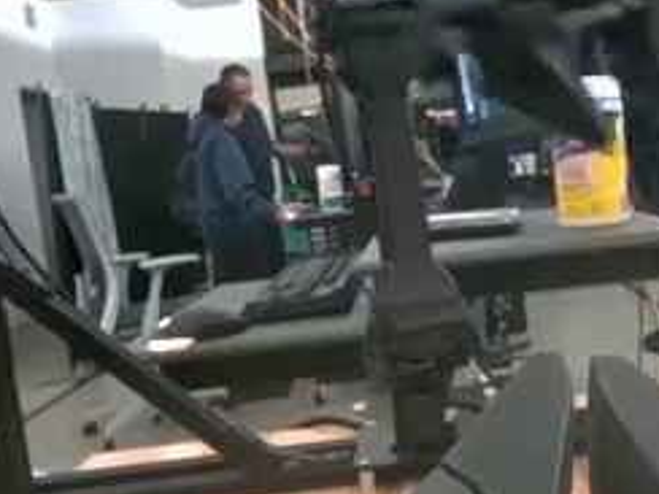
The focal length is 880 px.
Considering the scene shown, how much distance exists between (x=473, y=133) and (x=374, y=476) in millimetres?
808

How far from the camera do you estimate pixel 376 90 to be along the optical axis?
755 mm

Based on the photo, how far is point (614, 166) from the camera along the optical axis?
1.163 m

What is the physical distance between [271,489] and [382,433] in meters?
0.112

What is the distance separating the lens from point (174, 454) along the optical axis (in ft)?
2.828

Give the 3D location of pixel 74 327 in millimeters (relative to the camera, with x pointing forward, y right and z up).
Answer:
(795, -210, -68)

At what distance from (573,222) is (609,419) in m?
1.159

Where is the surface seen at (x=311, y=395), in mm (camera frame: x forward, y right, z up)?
(1149, -18, -190)

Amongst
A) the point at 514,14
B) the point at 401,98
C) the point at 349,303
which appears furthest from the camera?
the point at 349,303

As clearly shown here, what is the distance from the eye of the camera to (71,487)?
32.88 inches

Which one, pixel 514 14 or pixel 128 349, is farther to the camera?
pixel 128 349

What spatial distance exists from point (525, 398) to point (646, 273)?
3.511 feet

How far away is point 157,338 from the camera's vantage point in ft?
3.927

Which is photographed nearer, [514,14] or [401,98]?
[514,14]

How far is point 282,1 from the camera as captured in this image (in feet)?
16.139

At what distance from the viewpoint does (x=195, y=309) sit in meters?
1.302

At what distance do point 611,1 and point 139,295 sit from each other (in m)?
3.534

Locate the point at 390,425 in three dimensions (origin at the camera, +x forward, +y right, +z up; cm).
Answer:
(83.5, 5.9, -16.8)

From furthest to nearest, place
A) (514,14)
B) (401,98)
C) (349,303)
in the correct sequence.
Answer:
(349,303) > (401,98) > (514,14)

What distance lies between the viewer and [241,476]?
31.16 inches

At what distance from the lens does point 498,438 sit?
0.078m

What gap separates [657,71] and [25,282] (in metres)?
0.558
